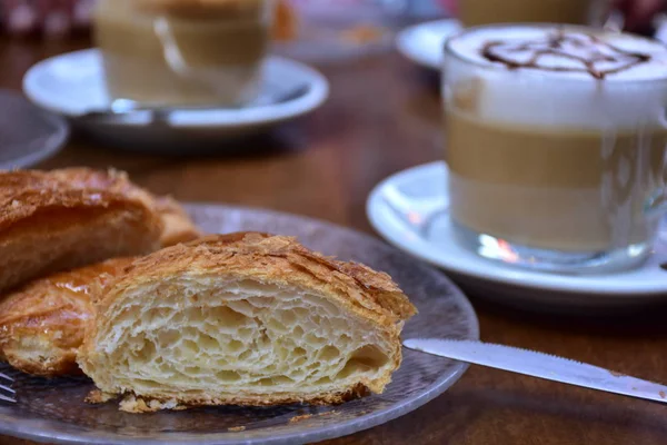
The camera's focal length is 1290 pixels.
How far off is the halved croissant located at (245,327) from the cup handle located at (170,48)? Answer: A string stretched from the cup handle located at (170,48) to the halved croissant located at (245,327) would measure 232 mm.
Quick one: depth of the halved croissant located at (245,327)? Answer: The camera is separated from the halved croissant located at (245,327) by 363 mm.
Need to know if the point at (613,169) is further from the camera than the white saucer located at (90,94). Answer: nope
